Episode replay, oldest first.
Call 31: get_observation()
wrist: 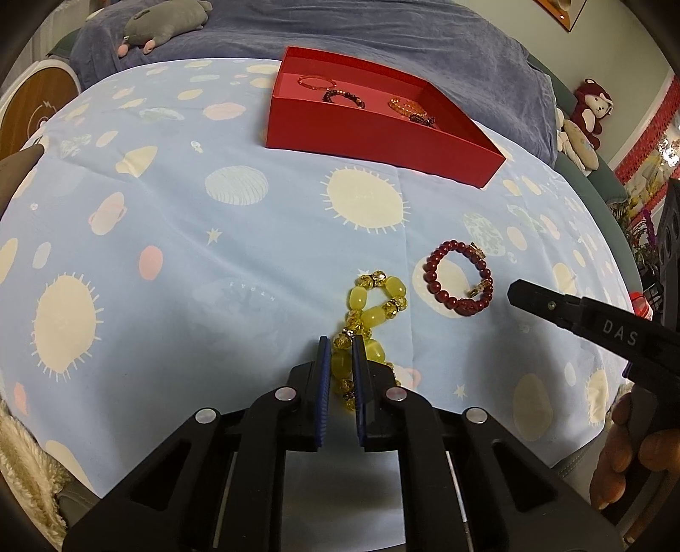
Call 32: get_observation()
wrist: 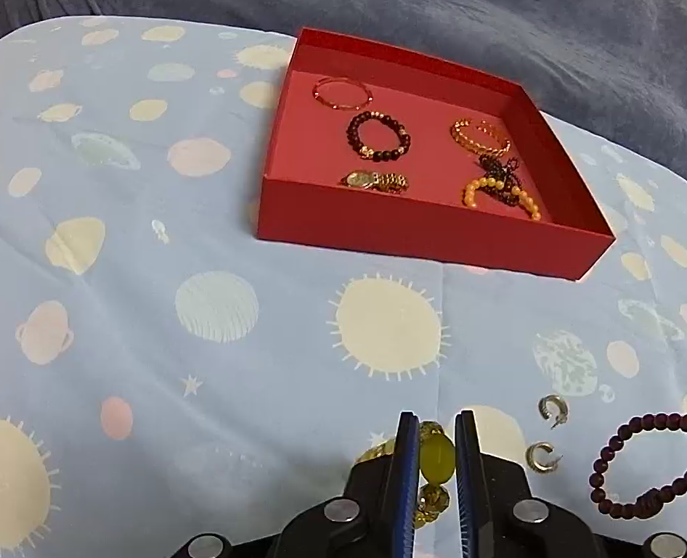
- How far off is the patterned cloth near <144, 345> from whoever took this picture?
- I'd say 20.8 cm.
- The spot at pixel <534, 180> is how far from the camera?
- 38.2 cm or so.
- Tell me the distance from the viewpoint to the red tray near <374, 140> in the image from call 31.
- Somewhere near 20.0 cm.
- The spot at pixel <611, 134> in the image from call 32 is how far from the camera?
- I'd estimate 90.1 cm.
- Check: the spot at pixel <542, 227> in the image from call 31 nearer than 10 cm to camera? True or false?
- false
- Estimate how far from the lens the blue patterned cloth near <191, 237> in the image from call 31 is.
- The camera is 13.5 cm from the blue patterned cloth near <191, 237> in the image from call 31.
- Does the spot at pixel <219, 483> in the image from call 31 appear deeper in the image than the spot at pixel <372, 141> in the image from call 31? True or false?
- false
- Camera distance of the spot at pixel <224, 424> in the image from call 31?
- Roughly 6.5 cm.
